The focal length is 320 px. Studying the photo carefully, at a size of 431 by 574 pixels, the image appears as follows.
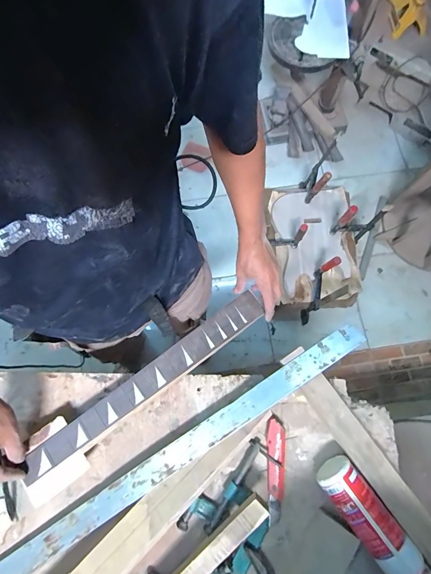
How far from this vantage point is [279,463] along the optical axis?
0.552 metres

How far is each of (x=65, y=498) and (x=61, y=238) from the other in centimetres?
55.5

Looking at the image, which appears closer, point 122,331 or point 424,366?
point 122,331

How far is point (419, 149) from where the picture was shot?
58.38 inches

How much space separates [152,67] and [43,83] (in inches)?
2.40

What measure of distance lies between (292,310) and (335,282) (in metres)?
0.205

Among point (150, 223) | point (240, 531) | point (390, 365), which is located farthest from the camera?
point (390, 365)

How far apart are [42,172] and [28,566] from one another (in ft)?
2.105

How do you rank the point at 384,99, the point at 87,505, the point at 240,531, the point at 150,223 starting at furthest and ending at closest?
the point at 384,99 > the point at 87,505 > the point at 240,531 > the point at 150,223

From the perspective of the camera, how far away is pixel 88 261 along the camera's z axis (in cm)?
28.6

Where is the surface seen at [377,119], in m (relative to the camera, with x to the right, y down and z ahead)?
(0.795, -0.822, 1.555)

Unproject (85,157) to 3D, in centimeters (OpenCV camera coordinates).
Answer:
(-7.9, -7.9, 19.3)

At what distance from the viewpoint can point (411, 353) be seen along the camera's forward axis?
50.72 inches

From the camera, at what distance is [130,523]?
0.503 metres

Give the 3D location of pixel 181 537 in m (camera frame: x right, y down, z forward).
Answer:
(-0.060, 0.437, 0.552)

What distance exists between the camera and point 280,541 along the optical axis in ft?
1.798

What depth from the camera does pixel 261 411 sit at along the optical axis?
551 mm

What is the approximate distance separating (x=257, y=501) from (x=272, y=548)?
141 mm

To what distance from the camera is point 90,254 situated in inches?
10.95

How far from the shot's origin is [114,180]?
22.2 centimetres

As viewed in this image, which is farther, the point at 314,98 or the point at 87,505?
the point at 314,98

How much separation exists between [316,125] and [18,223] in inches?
61.40
